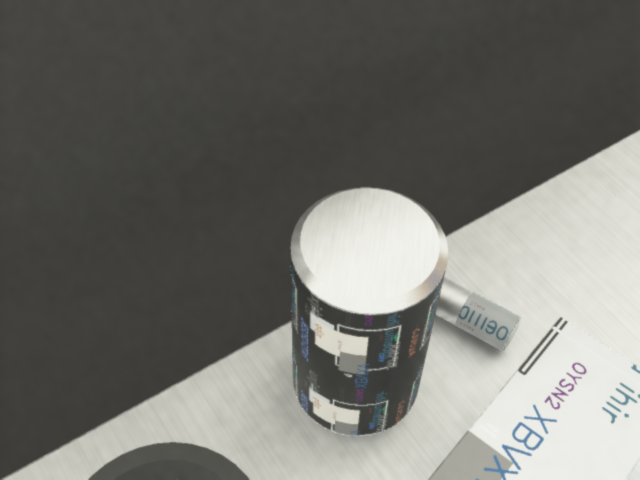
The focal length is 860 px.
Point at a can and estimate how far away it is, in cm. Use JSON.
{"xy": [363, 307], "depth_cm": 34.2}
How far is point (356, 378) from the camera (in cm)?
38.5
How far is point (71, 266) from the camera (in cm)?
53.7
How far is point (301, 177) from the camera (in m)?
0.612
